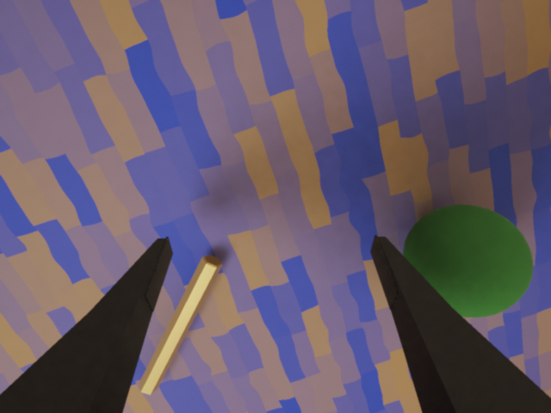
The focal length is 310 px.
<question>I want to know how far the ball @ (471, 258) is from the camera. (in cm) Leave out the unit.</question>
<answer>9.6</answer>
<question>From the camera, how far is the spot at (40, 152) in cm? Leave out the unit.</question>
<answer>11.0</answer>
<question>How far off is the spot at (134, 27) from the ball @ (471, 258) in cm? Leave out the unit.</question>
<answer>12.7</answer>
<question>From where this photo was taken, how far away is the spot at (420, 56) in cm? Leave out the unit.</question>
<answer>10.9</answer>
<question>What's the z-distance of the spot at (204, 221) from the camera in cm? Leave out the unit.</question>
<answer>12.3</answer>
